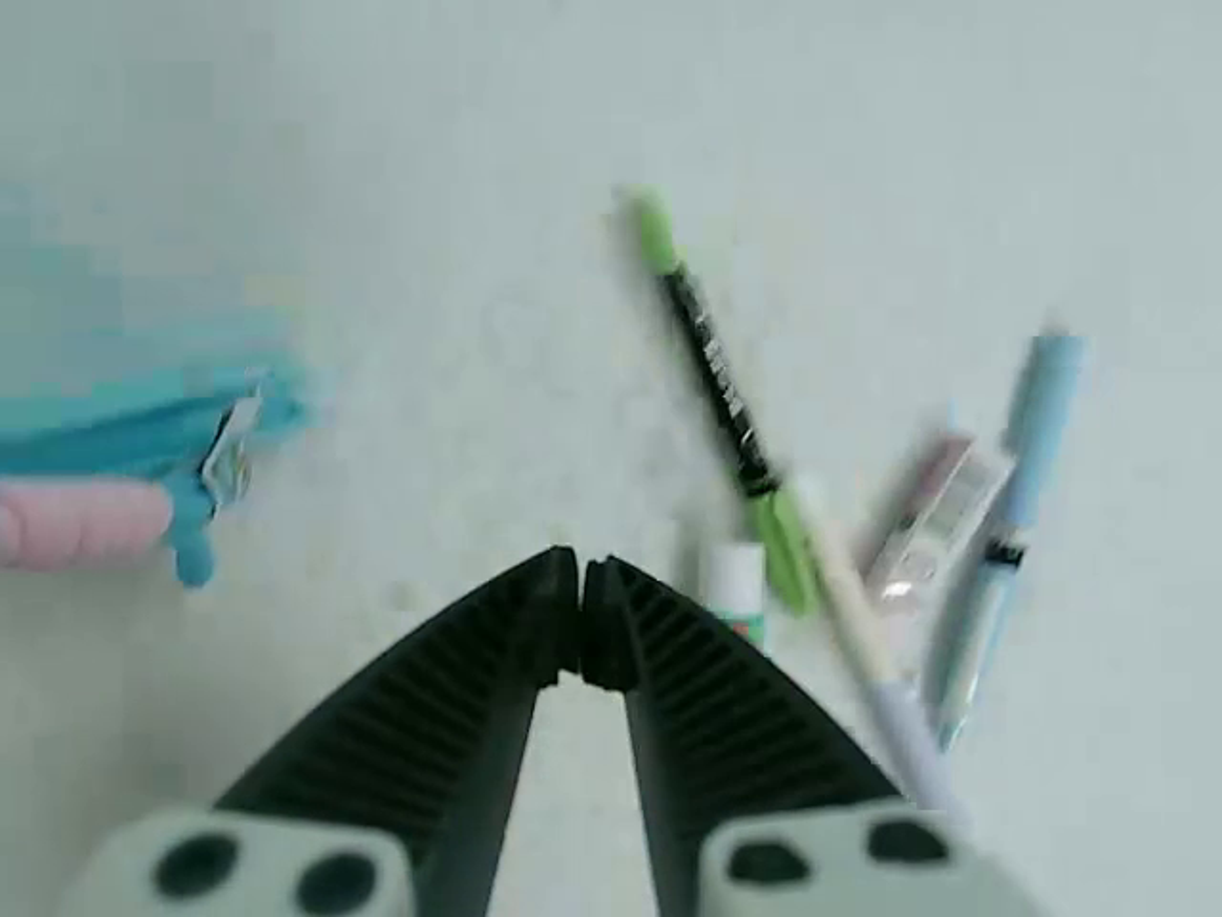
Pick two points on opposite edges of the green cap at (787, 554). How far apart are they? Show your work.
Physical size: about 4.0 cm
Endpoints: (769, 493), (804, 612)
Size in pixels = sqrt((804 - 769)^2 + (612 - 493)^2) = 124 px
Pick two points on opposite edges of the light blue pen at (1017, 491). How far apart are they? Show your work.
Physical size: about 13.9 cm
Endpoints: (945, 748), (1062, 332)
Size in pixels = sqrt((1062 - 945)^2 + (748 - 332)^2) = 432 px
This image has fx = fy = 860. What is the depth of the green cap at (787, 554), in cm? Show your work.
Depth = focal length * physical size / size in pixels = 860 * 4.0 / 124 = 27.7 cm
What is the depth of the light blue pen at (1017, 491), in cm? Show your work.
Depth = focal length * physical size / size in pixels = 860 * 13.9 / 432 = 27.7 cm
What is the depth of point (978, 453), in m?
0.280
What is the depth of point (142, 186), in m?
0.273
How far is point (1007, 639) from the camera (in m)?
0.284
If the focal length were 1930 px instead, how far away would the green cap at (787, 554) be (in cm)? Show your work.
Depth = focal length * physical size / size in pixels = 1930 * 4.0 / 124 = 62.3 cm
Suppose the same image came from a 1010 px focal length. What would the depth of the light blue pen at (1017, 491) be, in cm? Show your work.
Depth = focal length * physical size / size in pixels = 1010 * 13.9 / 432 = 32.5 cm
